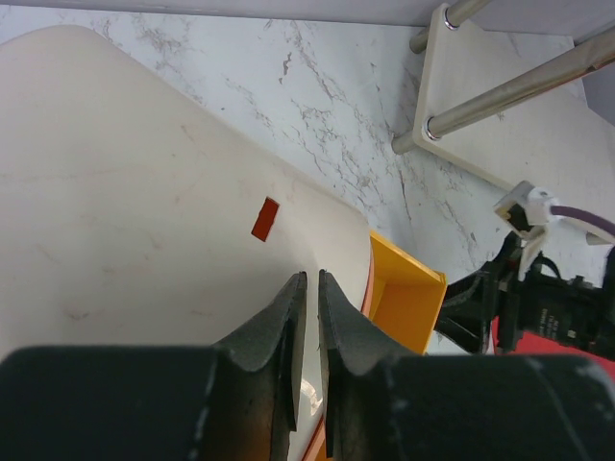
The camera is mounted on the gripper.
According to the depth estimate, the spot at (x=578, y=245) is 67.4cm from the camera.
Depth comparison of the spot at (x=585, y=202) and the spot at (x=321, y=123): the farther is the spot at (x=585, y=202).
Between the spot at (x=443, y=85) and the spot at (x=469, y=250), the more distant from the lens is the spot at (x=469, y=250).
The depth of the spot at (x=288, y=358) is 9.6cm.
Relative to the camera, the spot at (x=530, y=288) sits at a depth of 32.3cm.
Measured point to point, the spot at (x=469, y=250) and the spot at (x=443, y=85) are 23.3cm apart.
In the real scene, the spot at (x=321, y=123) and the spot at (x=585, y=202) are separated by 44.4cm, point to point.
